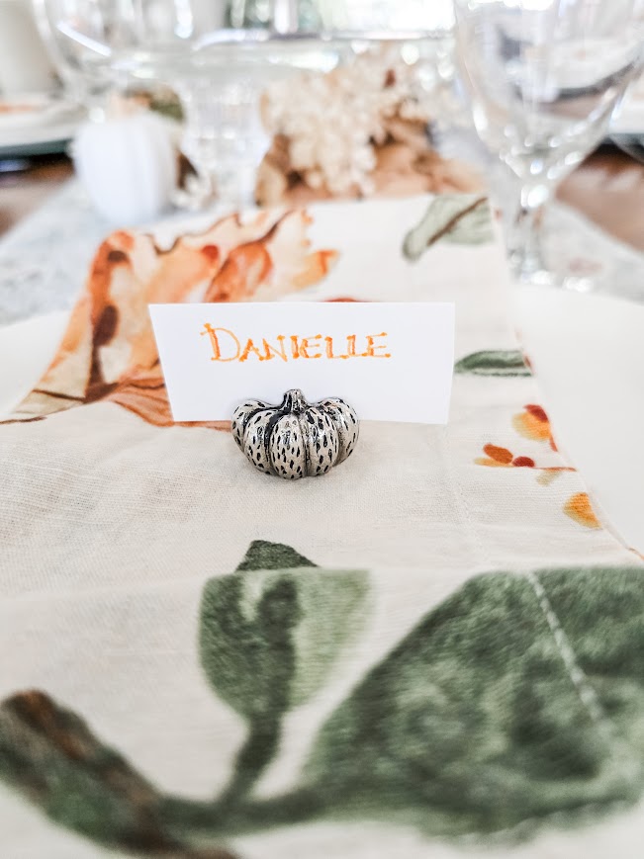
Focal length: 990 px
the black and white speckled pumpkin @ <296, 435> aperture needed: 3.7 centimetres
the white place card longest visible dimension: 9.4 centimetres
